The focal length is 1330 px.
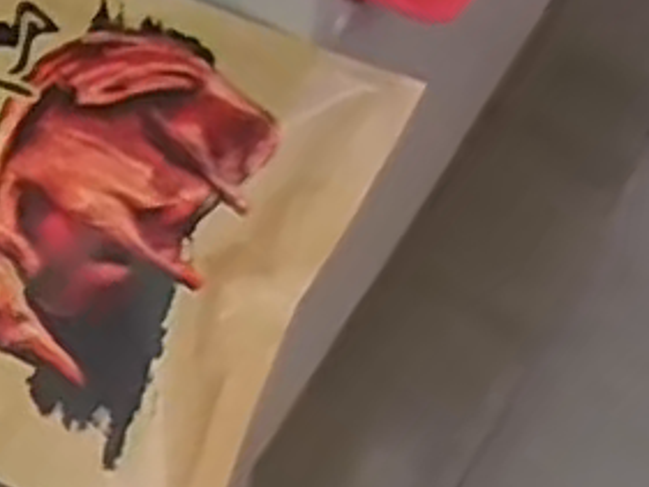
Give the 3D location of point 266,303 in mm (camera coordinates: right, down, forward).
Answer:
(-29, 29, 645)

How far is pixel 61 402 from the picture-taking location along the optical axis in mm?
597

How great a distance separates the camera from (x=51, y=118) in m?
0.667

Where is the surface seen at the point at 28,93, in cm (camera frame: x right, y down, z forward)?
(-15.4, -7.8, 67.8)

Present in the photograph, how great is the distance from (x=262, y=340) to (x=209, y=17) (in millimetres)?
215

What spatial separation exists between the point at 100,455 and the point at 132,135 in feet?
0.552

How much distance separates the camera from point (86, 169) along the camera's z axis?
0.650 meters

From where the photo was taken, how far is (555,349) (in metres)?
1.607

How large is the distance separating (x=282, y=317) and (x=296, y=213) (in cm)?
7.3

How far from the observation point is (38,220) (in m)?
0.632

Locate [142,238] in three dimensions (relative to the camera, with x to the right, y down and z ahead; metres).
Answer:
(-0.087, -0.002, 0.626)

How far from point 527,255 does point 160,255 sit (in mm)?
992

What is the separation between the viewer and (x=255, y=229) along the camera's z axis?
26.05 inches

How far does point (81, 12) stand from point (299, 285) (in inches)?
8.33

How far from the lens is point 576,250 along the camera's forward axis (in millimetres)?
1591

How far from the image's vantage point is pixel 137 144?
0.660m

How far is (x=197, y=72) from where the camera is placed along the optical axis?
2.371 feet
